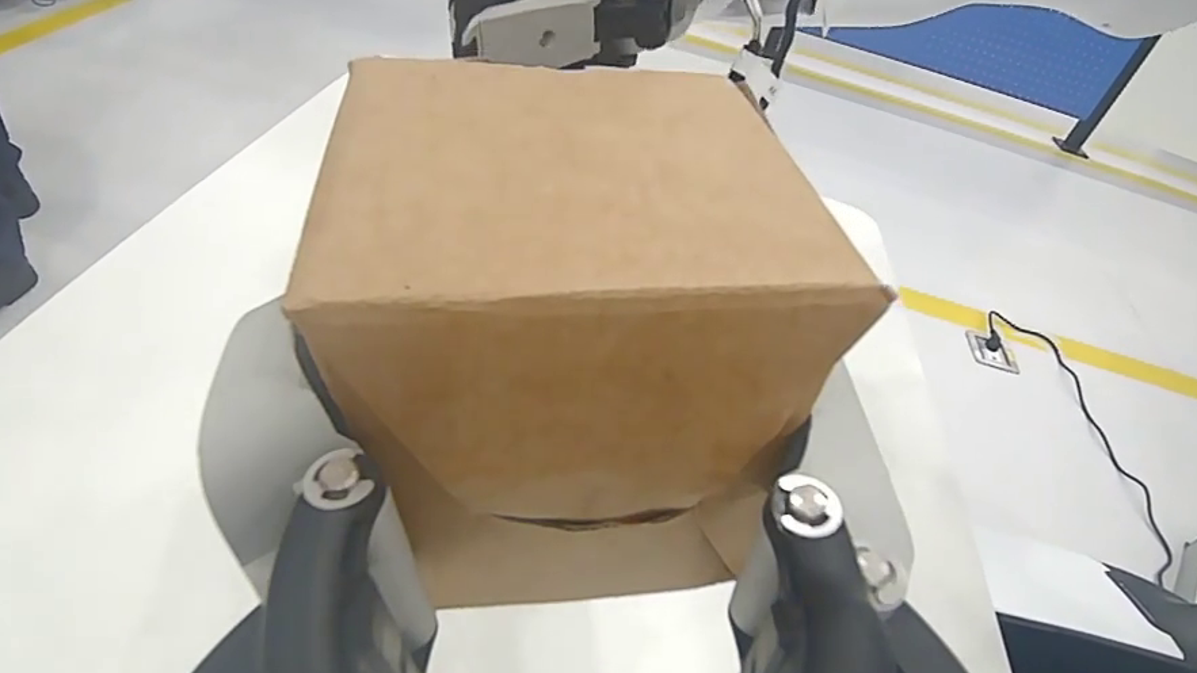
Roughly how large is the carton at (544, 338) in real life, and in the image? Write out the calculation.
Physical span ≈ 7.5 cm
Endpoints: (292, 327), (847, 353)
Apparent span = √((847 − 292)² + (353 − 327)²) = 556 px
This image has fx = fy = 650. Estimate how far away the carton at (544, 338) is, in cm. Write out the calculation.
Distance = focal length × physical span ÷ apparent span = 650 × 7.5 ÷ 556 = 8.8 cm
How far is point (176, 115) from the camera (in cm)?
167.5
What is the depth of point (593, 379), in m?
0.091
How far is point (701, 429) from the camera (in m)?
0.101
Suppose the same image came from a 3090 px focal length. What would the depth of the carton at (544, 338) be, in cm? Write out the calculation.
Distance = focal length × physical span ÷ apparent span = 3090 × 7.5 ÷ 556 = 41.7 cm
